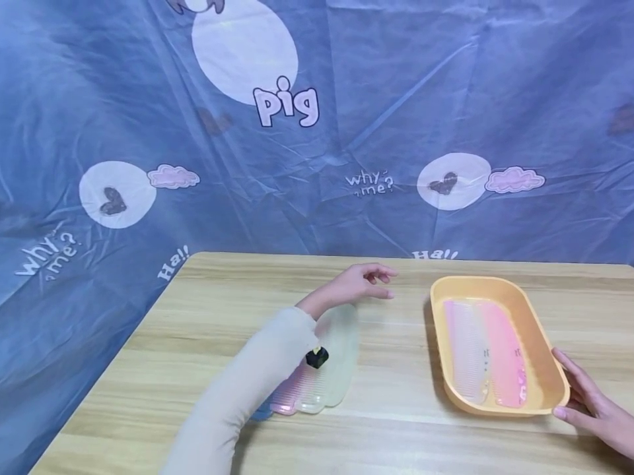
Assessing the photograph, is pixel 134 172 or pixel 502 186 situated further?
pixel 134 172

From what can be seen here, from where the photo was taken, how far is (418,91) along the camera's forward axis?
1.391 ft

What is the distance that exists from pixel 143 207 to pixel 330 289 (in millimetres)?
403

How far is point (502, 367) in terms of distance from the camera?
0.450m

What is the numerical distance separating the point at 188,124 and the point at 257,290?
1.223ft

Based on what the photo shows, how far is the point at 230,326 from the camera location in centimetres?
60.1

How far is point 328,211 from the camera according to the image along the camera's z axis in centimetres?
62.2

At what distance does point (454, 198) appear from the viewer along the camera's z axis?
544 mm

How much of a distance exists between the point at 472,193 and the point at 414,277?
22.0cm

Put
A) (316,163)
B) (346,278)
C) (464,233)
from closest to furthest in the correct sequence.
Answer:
(346,278) → (316,163) → (464,233)

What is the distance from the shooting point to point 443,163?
1.623 ft

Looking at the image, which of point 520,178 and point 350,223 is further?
point 350,223

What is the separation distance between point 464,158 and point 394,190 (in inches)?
5.24

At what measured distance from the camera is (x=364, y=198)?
1.912ft

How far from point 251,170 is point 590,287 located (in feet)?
2.299

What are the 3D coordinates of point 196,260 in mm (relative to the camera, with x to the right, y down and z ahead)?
(-282, 59, 757)

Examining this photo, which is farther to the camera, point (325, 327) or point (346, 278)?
point (325, 327)

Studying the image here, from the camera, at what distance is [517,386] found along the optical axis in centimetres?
42.8

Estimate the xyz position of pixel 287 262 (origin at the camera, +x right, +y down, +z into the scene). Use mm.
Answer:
(-69, 66, 736)

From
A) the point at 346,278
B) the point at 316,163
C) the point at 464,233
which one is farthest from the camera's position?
the point at 464,233

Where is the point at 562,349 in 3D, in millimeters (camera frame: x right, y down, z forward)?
(401, 204, 461)

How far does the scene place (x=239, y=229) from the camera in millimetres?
697

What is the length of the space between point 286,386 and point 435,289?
0.303 m
